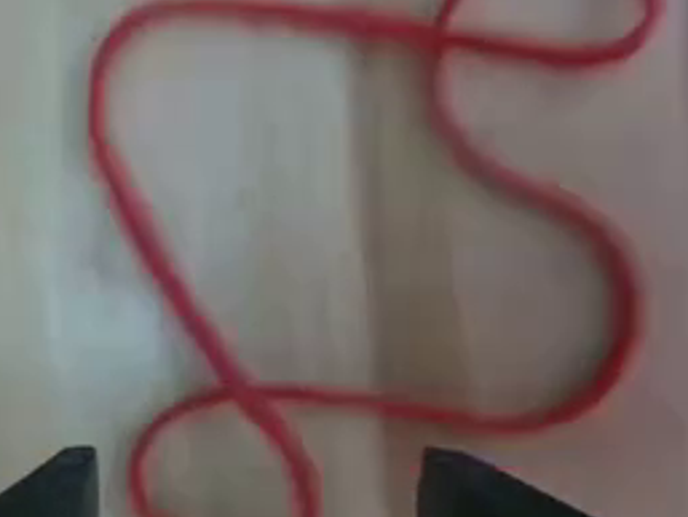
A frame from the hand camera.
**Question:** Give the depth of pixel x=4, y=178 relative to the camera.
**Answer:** 11.8 cm

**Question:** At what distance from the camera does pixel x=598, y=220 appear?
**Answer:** 12.2 cm

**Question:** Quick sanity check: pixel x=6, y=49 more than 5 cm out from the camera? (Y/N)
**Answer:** Y

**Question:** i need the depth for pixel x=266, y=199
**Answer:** 12.0 cm

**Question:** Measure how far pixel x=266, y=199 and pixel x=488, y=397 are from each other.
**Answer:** 4.0 cm

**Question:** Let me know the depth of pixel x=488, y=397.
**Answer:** 12.1 cm

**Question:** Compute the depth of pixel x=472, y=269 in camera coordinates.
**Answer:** 12.2 cm

